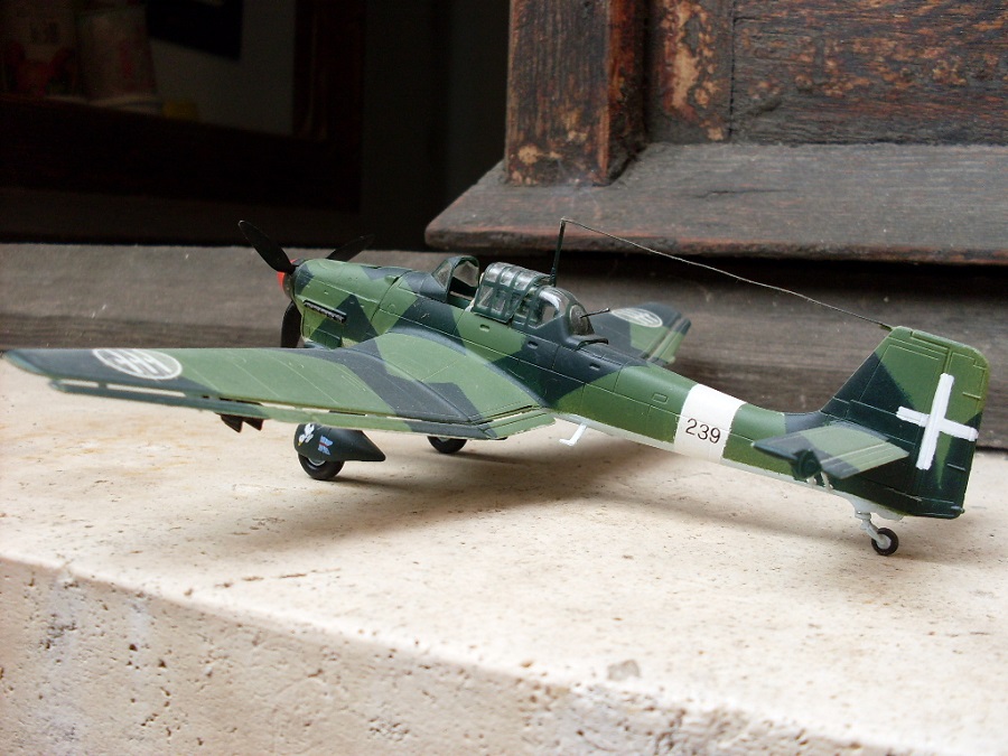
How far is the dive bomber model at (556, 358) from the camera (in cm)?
20.8
